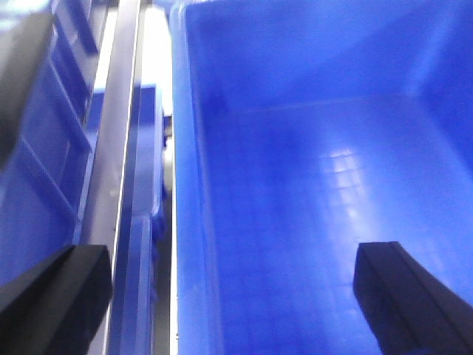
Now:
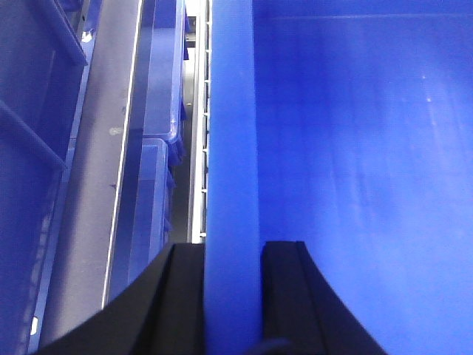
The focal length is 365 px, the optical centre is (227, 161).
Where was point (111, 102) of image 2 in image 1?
[111, 174]
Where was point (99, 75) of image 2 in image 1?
[101, 156]
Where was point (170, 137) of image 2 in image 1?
[153, 214]
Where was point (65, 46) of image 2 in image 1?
[76, 138]
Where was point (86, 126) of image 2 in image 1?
[93, 193]
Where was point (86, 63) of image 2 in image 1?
[91, 150]
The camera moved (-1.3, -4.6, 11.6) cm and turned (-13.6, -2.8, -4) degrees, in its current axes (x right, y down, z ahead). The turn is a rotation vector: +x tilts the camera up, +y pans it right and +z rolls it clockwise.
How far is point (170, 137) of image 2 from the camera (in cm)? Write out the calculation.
In image 1: (153, 214)
Lens distortion: small
Corrected for the turn = (153, 214) rotated by (13.6, 2.8, 4) degrees = (171, 122)
Disparity in y = 122 - 137 = -15 px
Pixels from centre = 122 - 161 = -39 px
Depth = (focal length * move down - pixels from centre * move ahead) / disparity = (365 * (-4.6) - (-39) * 11.6) / (-15) = (-1679 - (-452.4)) / (-15) = -1226.6 / (-15) = 81.8 cm
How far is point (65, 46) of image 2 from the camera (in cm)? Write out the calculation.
In image 1: (76, 138)
Lens distortion: small
Corrected for the turn = (76, 138) rotated by (13.6, 2.8, 4) degrees = (95, 39)
Disparity in x = 95 - 65 = 30 px
Pixels from centre = 95 - 227 = -132 px
Depth = (focal length * move right - pixels from centre * move ahead) / disparity = (365 * (-1.3) - (-132) * 11.6) / 30 = (-474.5 - (-1531.2)) / 30 = 1056.7 / 30 = 35.2 cm
